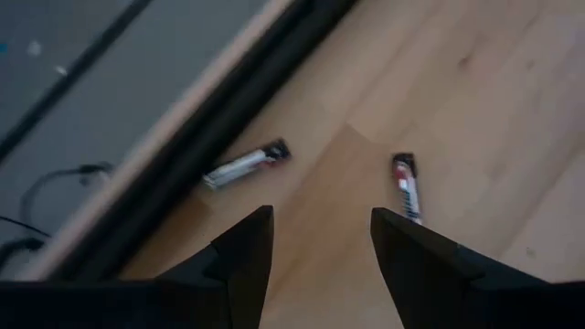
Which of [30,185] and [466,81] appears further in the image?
[30,185]

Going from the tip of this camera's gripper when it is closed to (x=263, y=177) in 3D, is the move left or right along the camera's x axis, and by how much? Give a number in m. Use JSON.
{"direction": "left", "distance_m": 0.026}

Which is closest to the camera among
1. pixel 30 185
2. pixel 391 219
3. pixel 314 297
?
pixel 391 219

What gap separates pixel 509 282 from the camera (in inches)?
2.17

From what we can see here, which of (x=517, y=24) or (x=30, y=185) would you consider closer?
(x=517, y=24)

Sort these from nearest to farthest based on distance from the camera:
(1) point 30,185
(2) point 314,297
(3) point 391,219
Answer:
(3) point 391,219
(2) point 314,297
(1) point 30,185

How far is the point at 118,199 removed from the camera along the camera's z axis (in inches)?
5.43

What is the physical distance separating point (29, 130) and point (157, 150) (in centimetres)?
100.1

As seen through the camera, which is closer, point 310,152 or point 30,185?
point 310,152

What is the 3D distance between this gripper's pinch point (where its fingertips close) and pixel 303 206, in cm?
3.6

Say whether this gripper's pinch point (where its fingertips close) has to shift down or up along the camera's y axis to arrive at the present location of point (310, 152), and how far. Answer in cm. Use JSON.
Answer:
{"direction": "up", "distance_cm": 2.7}

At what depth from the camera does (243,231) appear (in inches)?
3.20

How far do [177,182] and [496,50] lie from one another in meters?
0.17

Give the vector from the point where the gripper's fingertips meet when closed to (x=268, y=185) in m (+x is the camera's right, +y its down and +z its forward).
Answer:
(-0.023, -0.010, 0.039)

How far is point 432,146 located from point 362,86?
46mm

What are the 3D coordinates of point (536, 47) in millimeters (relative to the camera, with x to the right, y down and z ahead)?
(121, -61, 147)

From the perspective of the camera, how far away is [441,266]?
0.06 m

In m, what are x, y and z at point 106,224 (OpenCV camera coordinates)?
(-0.088, 0.026, 0.137)

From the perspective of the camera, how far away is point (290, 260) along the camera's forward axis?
5.55 inches

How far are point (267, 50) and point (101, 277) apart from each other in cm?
13.4

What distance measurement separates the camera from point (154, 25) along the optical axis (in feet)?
2.78

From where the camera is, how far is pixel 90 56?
2.836ft

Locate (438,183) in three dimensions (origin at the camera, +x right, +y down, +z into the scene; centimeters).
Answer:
(6.8, 0.7, 14.0)

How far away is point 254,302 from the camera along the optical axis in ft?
0.26

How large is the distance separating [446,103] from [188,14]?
888 mm

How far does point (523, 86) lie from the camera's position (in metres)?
0.14

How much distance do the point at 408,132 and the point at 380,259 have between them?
0.242 feet
